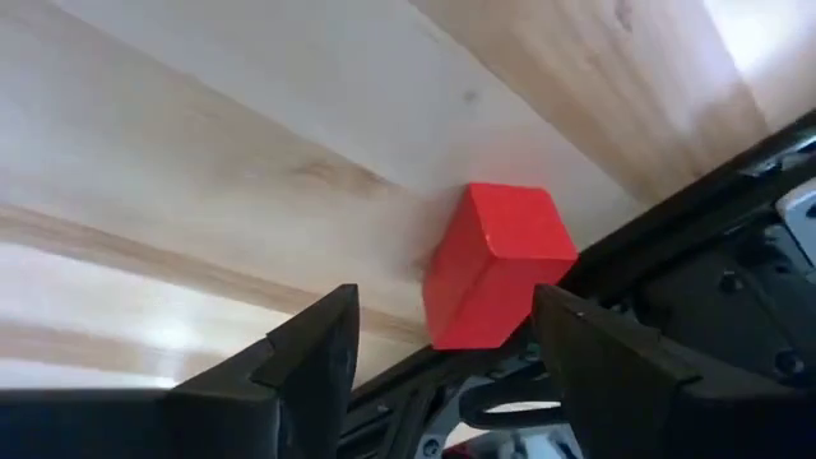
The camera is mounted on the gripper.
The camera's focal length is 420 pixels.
Does reaching the red block at (x=505, y=250) mean moving the hand left or right?
My answer: right.
Homework: in the wrist camera image, how far above or below the gripper axis is the red block at (x=505, y=250)?
I'd say 0.9 cm up.
Would the gripper still be short of the red block at (x=505, y=250) after advancing 3 cm in the direction it points?
no
